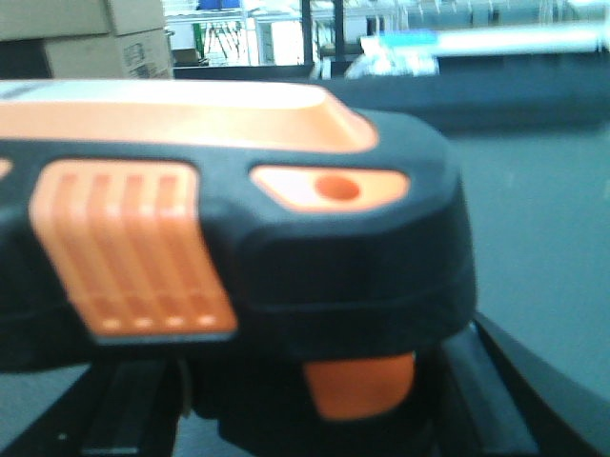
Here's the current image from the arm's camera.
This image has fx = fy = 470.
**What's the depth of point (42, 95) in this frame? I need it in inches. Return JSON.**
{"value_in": 3.1}

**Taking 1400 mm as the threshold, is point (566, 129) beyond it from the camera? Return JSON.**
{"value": false}

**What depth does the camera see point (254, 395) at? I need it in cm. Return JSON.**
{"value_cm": 10.0}

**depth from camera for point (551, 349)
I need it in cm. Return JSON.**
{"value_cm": 29.8}

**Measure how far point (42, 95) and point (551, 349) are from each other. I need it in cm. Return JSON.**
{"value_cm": 31.1}

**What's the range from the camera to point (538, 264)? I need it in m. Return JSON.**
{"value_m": 0.381}

